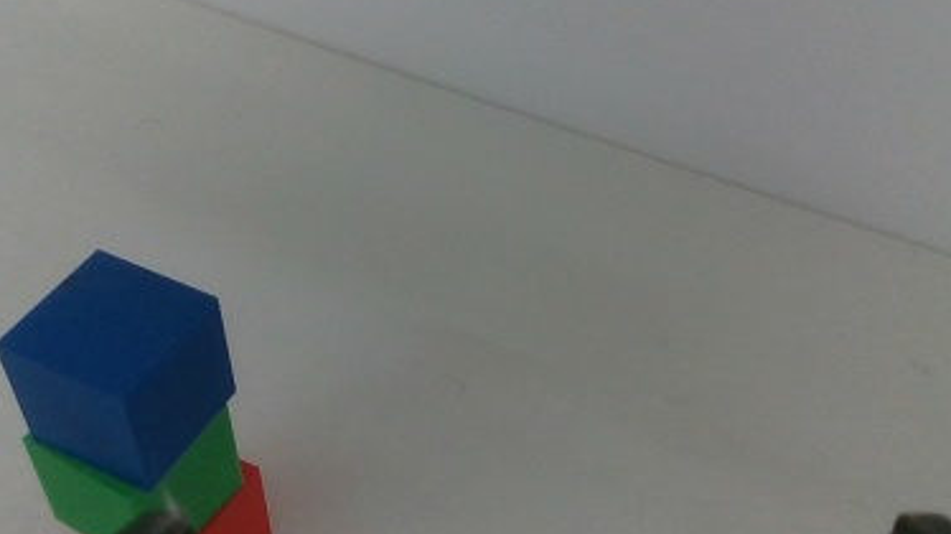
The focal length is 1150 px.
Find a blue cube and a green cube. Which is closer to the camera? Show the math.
Blue cube: at (115, 359), depth ≈ 37.6 cm
Green cube: at (97, 502), depth ≈ 41.8 cm
Depths: 37.6 < 41.8
Answer: blue cube
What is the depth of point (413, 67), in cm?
73.1
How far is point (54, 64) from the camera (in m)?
0.717
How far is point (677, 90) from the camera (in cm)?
64.9
